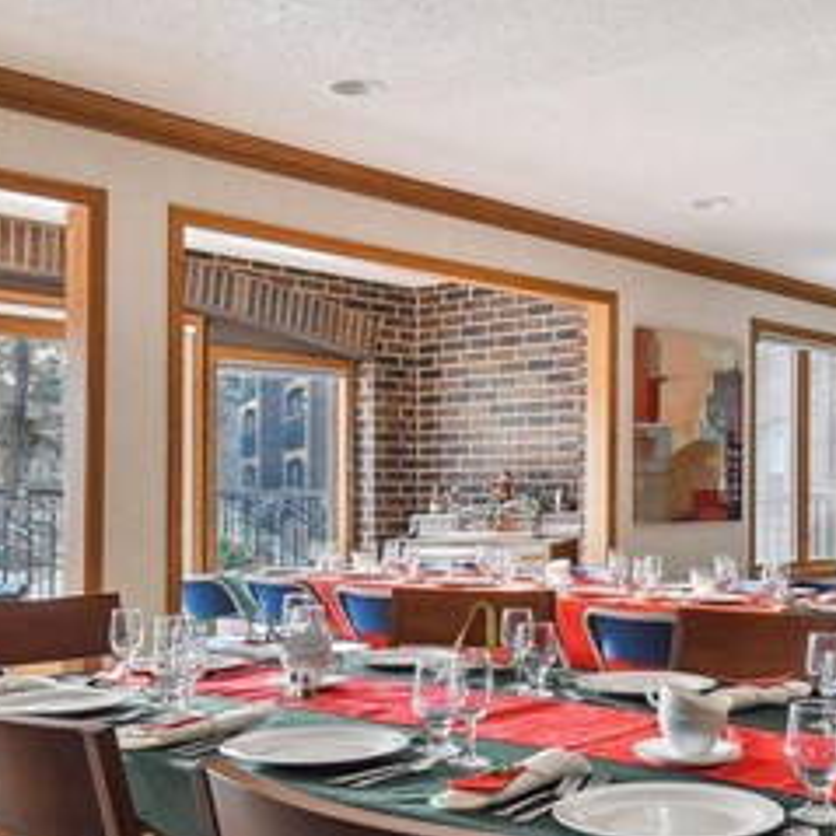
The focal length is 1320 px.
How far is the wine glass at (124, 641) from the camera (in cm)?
244.3
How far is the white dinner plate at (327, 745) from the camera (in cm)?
198.7
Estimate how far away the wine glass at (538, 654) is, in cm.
239.6
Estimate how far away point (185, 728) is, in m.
2.102
